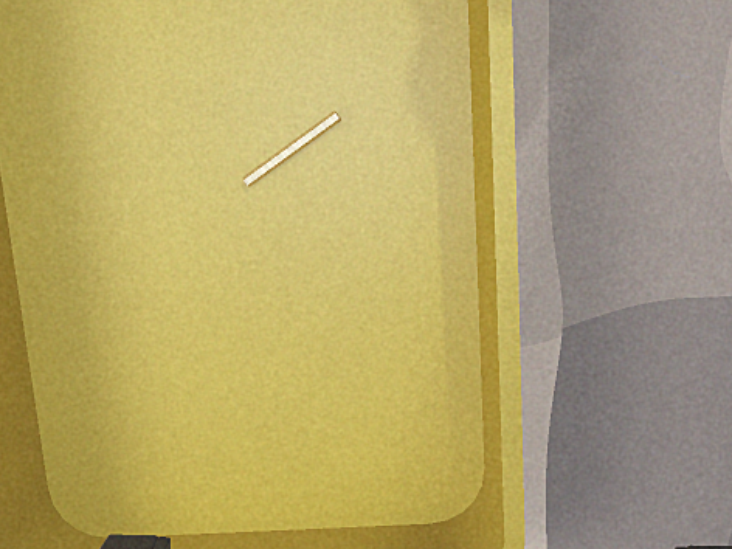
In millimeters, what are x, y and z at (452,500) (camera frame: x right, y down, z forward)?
(26, 68, 245)

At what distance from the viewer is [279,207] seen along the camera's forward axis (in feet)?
0.74

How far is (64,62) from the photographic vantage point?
216 millimetres

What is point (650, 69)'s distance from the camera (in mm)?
217

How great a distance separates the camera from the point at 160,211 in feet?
0.74

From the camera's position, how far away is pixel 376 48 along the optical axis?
0.21 meters

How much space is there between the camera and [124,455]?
0.24 m

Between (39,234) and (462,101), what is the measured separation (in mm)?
126

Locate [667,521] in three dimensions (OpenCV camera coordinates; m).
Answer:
(0.092, 0.076, 0.249)

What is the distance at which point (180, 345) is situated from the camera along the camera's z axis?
0.23m

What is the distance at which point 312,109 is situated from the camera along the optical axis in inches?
8.57

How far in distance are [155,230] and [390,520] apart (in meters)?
0.11

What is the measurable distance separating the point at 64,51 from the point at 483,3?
114 mm

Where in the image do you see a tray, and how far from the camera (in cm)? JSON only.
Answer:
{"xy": [186, 289], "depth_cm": 23.1}
